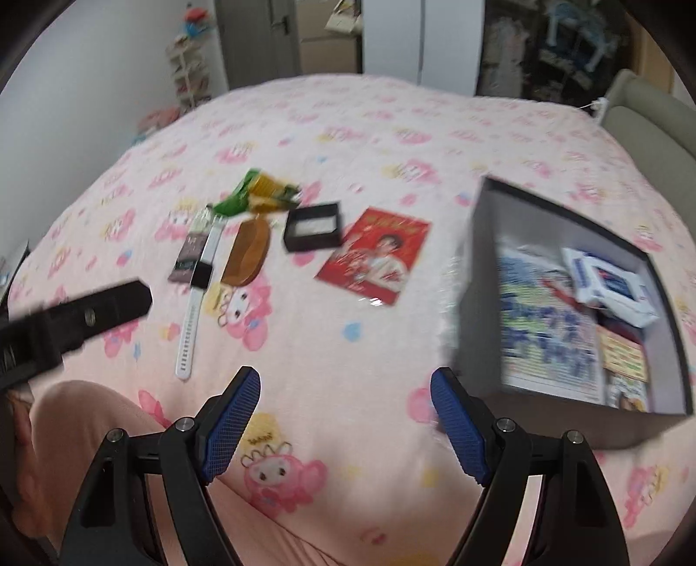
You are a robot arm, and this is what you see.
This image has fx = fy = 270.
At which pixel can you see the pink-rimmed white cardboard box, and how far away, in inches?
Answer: no pink-rimmed white cardboard box in this image
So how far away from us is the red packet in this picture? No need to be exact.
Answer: 12 inches
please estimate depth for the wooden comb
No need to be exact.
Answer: 12 inches
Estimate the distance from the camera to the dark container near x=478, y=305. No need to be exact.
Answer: 7 inches
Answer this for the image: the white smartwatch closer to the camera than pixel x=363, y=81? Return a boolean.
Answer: true
